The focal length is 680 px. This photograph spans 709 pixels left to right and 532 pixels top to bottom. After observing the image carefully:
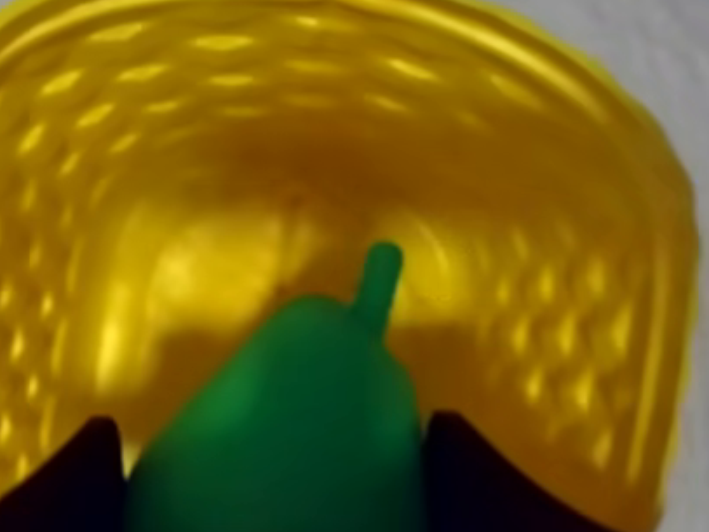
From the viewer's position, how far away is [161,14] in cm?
15.2

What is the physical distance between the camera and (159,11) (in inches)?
5.90

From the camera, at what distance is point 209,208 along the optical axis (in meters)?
0.230

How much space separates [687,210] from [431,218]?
10.4 centimetres

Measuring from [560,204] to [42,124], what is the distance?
14.4 cm

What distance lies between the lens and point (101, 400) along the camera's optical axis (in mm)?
220

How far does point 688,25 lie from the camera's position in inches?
10.26

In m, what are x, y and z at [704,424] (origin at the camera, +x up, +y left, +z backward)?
(-0.061, -0.140, -0.239)

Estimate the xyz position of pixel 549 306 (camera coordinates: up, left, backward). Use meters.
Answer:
(-0.011, -0.056, -0.188)

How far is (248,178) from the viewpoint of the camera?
23.1 cm

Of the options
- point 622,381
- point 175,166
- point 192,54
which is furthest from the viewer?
point 175,166

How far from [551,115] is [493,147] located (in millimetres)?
28

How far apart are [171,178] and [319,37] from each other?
0.279ft

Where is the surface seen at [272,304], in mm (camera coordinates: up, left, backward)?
(-13, 28, -229)

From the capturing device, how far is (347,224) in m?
0.234

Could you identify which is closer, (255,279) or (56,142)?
(56,142)

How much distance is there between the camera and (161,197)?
0.226 metres

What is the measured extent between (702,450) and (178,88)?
23.3 centimetres

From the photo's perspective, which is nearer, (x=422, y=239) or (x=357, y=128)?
(x=357, y=128)

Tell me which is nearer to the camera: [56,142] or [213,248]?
[56,142]

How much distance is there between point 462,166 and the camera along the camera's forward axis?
204 mm

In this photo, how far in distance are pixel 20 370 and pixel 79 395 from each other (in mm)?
31

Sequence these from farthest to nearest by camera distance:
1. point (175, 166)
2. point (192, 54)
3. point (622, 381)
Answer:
point (175, 166) → point (192, 54) → point (622, 381)
